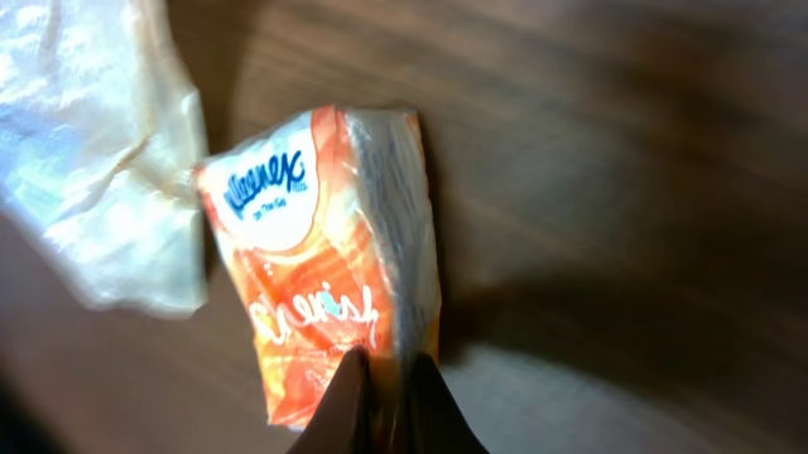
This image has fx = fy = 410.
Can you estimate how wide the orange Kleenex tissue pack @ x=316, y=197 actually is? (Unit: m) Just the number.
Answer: 0.051
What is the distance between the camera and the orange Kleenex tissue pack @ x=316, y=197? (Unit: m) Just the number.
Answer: 0.085
